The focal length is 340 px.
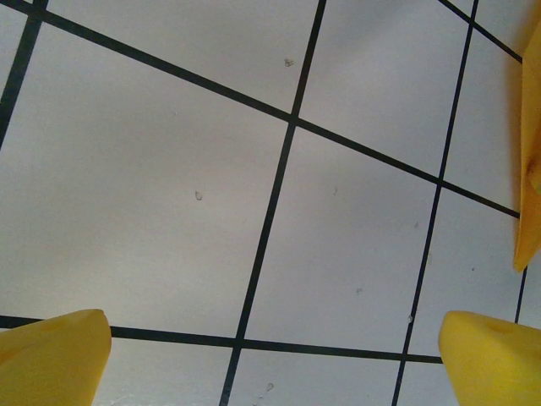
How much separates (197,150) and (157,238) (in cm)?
3.7

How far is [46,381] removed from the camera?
70 millimetres

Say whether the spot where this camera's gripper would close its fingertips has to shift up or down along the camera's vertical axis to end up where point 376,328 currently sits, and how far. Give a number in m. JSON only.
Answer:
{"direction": "down", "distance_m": 0.030}

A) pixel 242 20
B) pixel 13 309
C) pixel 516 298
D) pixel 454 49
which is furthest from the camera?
pixel 516 298

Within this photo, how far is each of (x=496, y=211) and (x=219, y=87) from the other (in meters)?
0.192

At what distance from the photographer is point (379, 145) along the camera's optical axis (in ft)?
0.562

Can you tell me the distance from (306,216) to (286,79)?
0.205ft

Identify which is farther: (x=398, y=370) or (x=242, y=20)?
(x=398, y=370)

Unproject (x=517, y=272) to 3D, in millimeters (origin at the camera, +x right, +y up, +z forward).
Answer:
(170, -46, 226)

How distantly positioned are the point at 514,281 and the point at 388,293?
0.372ft

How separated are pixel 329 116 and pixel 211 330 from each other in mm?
109

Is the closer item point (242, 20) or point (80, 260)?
point (80, 260)

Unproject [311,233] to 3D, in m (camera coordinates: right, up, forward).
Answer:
(0.020, -0.013, 0.156)

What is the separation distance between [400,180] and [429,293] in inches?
2.70

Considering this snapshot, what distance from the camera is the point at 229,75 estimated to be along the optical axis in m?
0.137

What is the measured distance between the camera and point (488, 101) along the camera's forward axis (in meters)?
0.208

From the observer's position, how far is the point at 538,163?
21.5 cm

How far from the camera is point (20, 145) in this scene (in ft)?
0.355

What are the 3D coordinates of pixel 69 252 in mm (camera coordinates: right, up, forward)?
(-69, -16, 115)

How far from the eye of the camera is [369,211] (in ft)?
0.557

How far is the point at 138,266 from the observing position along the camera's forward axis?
4.89 inches

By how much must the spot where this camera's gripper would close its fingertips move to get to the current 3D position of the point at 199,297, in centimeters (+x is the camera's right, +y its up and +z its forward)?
(-2.9, -0.3, 4.1)

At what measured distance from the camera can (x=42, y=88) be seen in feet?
0.362

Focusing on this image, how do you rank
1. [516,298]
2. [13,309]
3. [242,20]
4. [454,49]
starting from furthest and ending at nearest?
1. [516,298]
2. [454,49]
3. [242,20]
4. [13,309]

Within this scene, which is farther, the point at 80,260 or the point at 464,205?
the point at 464,205

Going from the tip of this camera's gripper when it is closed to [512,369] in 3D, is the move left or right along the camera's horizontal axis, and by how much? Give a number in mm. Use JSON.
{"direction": "right", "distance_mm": 48}

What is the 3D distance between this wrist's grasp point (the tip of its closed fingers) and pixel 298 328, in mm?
66
